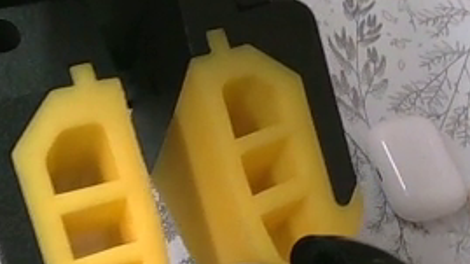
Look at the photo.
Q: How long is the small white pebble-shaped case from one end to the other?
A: 5.8 cm
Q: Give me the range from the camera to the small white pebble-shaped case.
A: 35.7 cm
